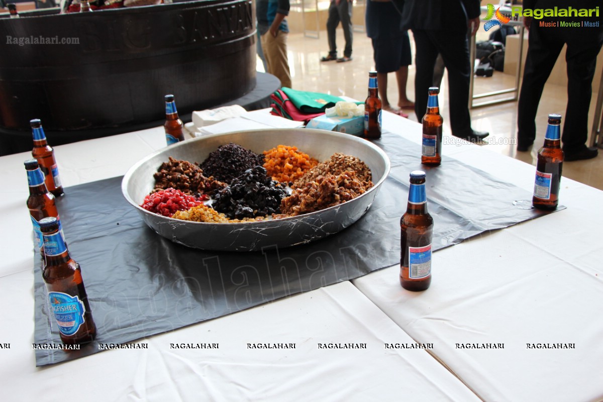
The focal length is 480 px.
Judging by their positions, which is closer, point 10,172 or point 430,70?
point 10,172

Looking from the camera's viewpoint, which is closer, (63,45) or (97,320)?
(97,320)

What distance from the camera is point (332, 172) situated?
1297 mm

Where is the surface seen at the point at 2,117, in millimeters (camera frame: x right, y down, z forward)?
(-1598, -445, 2574)

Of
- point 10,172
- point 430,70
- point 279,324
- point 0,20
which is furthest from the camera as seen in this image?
point 430,70

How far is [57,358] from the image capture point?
0.84 m

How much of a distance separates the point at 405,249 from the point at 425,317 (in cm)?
13

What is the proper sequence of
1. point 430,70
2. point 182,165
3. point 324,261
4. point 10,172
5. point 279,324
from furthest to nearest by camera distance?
point 430,70
point 10,172
point 182,165
point 324,261
point 279,324

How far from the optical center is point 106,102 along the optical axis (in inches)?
98.3

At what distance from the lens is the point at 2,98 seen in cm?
250

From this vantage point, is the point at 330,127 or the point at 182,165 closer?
the point at 182,165

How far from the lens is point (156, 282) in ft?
3.35

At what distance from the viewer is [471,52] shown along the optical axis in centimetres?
374

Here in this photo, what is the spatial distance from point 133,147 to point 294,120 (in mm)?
645

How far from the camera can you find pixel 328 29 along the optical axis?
643 cm

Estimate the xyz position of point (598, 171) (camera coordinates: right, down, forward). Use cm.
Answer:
(172, -17, 279)

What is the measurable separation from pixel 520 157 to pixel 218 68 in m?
1.92

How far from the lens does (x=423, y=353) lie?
0.80 meters

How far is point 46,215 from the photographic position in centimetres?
112

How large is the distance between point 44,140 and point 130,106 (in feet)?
3.94

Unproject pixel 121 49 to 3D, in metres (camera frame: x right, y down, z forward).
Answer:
(-0.90, -0.76, 2.42)

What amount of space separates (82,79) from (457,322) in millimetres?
2240

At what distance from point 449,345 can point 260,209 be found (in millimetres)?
594
